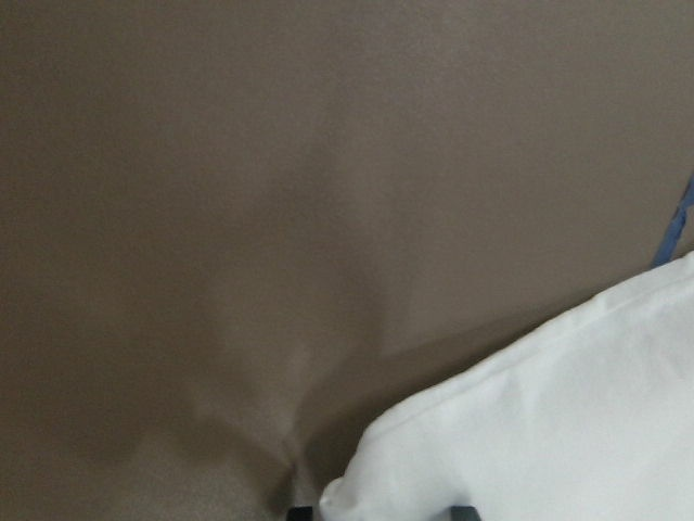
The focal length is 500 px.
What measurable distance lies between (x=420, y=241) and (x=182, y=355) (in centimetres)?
8.0

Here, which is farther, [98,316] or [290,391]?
[290,391]

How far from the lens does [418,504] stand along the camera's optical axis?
0.158 meters

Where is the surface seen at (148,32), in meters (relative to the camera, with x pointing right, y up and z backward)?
(-0.048, 0.056, -0.121)

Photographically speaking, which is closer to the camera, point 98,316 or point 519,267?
point 98,316

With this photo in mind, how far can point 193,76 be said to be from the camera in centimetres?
12.7

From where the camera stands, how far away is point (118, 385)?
0.439ft

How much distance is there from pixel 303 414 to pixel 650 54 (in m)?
0.180

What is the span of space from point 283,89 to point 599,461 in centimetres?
17.5

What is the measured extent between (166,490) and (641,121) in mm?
208

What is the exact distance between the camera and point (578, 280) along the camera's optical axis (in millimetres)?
194

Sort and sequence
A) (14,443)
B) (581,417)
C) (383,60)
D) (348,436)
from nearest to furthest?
(14,443) → (383,60) → (348,436) → (581,417)

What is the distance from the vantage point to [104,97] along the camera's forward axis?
12.1 cm

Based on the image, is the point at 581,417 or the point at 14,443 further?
the point at 581,417

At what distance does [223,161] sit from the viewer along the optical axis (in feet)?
0.440

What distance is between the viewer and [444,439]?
0.546 ft

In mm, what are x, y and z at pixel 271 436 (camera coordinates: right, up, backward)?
(-23, -53, -156)

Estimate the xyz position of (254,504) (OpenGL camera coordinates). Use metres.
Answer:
(-0.029, -0.075, -0.157)

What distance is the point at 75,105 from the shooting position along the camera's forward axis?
119 mm

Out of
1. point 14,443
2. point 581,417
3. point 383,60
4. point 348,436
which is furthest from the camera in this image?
point 581,417

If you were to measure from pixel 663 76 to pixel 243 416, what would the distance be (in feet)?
0.640

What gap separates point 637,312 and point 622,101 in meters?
0.085

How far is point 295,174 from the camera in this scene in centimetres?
14.2
